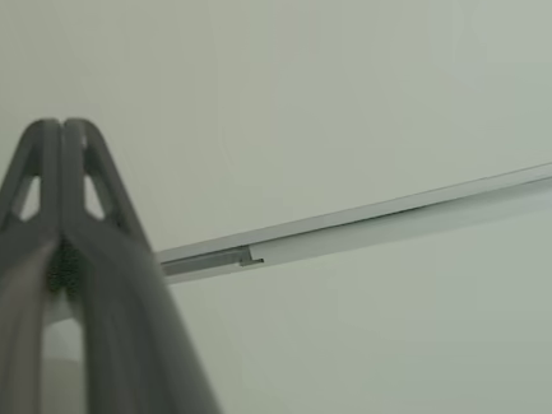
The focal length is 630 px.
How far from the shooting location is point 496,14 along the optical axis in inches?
30.39

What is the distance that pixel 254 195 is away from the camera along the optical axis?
902 millimetres

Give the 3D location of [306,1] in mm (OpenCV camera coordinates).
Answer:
(38, -230, 717)

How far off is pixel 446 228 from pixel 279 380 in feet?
1.309

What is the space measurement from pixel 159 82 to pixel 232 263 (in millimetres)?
343

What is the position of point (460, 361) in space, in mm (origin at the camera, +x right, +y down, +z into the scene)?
(279, 237, 1181)

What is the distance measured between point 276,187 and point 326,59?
204 millimetres

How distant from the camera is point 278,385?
1182mm

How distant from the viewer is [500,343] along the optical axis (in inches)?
45.74

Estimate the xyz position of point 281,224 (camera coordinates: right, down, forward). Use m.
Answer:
(0.005, 0.023, 0.947)

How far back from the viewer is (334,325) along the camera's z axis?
109.6cm

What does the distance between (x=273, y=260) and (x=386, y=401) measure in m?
0.396

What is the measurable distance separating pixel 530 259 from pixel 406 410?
380 millimetres

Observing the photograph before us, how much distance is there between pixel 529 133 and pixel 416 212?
17.8 cm

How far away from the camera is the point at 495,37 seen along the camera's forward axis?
2.603 feet

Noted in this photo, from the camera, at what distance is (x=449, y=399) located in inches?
49.13

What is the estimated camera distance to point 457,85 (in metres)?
0.833

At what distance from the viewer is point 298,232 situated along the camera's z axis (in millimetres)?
972
